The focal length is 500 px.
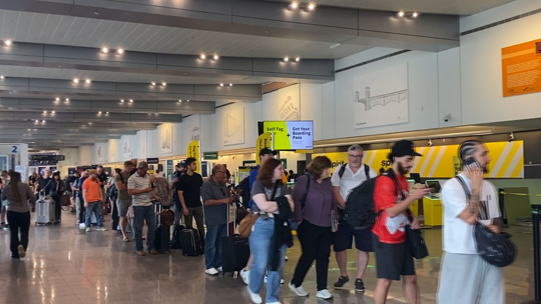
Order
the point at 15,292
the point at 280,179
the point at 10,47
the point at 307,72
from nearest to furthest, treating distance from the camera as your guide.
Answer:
the point at 280,179, the point at 15,292, the point at 10,47, the point at 307,72

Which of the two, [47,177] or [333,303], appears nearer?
[333,303]

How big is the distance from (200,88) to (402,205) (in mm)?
13766

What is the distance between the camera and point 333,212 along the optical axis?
5.55 m

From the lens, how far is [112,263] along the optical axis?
26.7ft

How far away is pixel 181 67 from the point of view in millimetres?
12336

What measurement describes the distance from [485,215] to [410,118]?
8.52 meters

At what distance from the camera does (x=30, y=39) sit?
10.6 m

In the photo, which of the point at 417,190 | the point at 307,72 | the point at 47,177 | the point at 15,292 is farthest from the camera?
the point at 47,177

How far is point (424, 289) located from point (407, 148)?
277 cm

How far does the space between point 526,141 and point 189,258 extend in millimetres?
8396

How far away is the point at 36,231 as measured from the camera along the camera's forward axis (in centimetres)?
1327

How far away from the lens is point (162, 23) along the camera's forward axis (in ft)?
26.5

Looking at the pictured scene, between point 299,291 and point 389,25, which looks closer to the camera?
point 299,291

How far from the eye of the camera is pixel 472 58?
9.80 m

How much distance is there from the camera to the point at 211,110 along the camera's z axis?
21.4 metres

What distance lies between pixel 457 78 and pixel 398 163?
6.94 meters

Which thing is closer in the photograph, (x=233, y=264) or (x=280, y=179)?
(x=280, y=179)

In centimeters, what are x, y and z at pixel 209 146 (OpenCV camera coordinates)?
(-269, -23, 2200)

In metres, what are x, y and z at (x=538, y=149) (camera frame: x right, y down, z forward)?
(6.17, -0.05, 11.59)

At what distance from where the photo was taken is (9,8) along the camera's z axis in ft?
22.8

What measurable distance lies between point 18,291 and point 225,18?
497 cm

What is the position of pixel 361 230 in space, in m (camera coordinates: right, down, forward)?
(1.04, 0.90, 5.75)
